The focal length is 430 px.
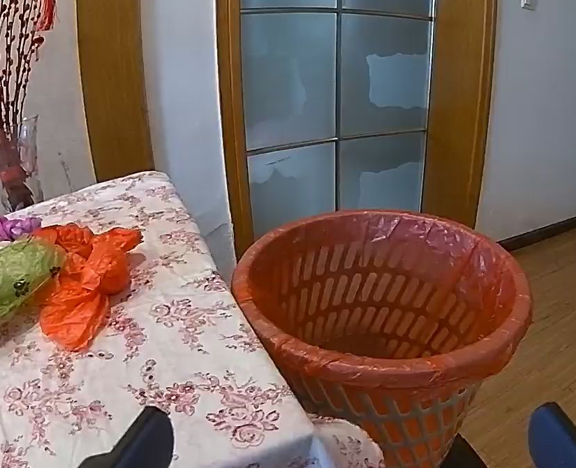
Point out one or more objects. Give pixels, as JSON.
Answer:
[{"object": "orange-lined basket", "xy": [385, 353]}]

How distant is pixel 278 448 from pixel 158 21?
3.454 feet

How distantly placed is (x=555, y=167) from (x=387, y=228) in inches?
72.40

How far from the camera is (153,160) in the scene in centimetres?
110.8

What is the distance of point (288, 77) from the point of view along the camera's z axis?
1.478 metres

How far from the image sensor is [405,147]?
1.797 m

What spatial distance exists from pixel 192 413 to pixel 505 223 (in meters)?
1.935

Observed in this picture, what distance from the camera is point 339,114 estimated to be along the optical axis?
1616 mm

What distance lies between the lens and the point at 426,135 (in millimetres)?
1801

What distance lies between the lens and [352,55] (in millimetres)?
1536

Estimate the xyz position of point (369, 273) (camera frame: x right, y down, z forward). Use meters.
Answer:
(0.103, 0.049, 0.534)

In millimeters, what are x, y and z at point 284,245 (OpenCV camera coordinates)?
(-4, 13, 476)

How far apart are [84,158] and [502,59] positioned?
1.507 metres

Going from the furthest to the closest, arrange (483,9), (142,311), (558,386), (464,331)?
(483,9), (558,386), (464,331), (142,311)

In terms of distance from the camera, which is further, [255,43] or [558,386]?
[255,43]

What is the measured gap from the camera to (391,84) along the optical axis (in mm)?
1650

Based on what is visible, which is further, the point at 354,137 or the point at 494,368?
the point at 354,137

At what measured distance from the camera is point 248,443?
21.7 centimetres
